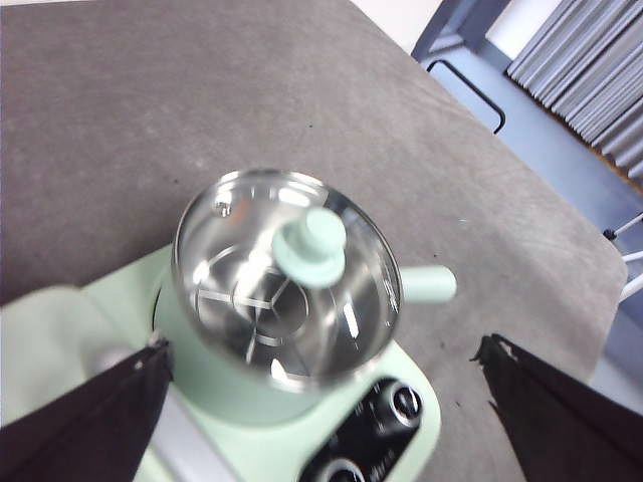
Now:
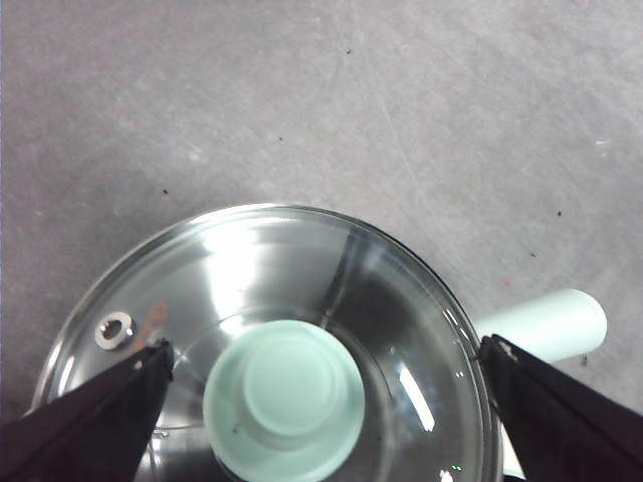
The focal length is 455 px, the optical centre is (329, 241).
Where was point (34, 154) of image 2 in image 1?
[81, 133]
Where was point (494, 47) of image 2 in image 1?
[404, 148]
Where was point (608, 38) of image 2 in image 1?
[474, 160]
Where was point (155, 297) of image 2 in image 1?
[237, 199]
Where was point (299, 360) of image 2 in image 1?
[328, 219]
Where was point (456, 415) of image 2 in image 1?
[380, 294]
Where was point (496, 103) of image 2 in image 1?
[402, 182]
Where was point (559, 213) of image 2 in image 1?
[434, 255]
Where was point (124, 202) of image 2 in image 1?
[146, 181]
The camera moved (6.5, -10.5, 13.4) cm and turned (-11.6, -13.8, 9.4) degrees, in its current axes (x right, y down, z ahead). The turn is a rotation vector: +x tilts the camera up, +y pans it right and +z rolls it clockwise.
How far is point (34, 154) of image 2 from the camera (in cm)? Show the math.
In image 1: (81, 133)
Lens distortion: small
Corrected for the turn = (81, 133) rotated by (11.6, 13.8, -9.4) degrees = (178, 79)
Disparity in x = 178 - 34 = 144 px
Pixels from centre = 178 - 329 = -151 px
Depth = (focal length * move right - pixels from centre * move ahead) / disparity = (455 * 6.5 - (-151) * 13.4) / 144 = (2957.5 - (-2023.4)) / 144 = 4980.9 / 144 = 34.6 cm
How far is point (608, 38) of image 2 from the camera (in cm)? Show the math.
In image 1: (474, 160)
Lens distortion: small
Corrected for the turn = (474, 160) rotated by (11.6, 13.8, -9.4) degrees = (596, 6)
Disparity in y = 6 - 38 = -32 px
Pixels from centre = 6 - 241 = -235 px
Depth = (focal length * move down - pixels from centre * move ahead) / disparity = (455 * (-10.5) - (-235) * 13.4) / (-32) = (-4777.5 - (-3149)) / (-32) = -1628.5 / (-32) = 50.9 cm
